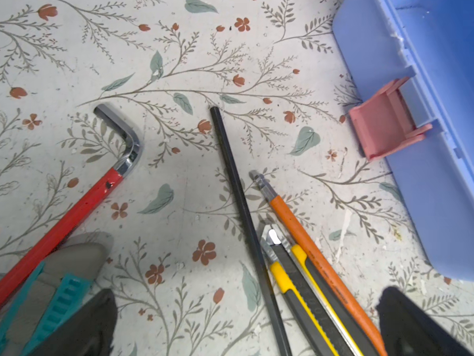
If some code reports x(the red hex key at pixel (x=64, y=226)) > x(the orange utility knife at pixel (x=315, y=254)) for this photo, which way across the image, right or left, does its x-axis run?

left

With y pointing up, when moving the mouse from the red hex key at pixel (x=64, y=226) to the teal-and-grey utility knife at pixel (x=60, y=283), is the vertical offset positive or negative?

negative

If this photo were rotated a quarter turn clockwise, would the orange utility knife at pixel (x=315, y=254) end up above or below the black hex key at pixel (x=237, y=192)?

below

